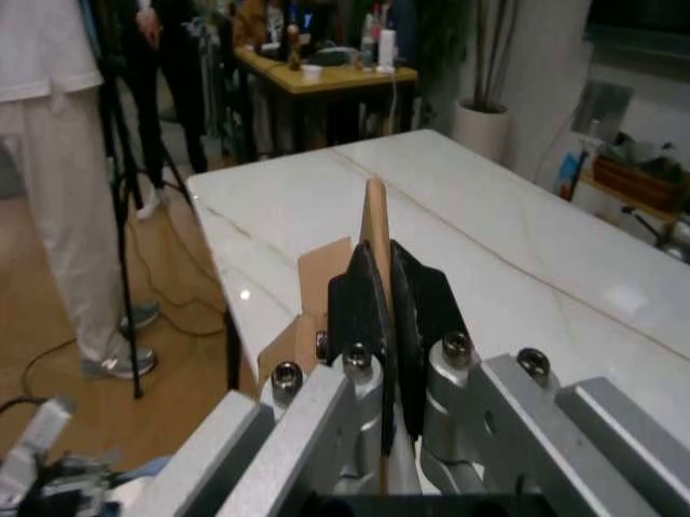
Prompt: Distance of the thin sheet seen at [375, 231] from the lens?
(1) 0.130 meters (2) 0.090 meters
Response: (1)

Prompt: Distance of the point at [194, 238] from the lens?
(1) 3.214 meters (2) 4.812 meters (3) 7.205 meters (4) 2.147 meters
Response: (4)

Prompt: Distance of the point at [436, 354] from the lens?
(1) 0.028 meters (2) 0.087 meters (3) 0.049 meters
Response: (2)

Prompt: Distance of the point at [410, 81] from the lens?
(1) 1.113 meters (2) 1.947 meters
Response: (2)

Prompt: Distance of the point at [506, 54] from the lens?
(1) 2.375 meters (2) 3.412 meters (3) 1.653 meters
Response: (1)

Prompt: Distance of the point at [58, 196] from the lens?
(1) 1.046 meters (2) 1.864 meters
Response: (1)

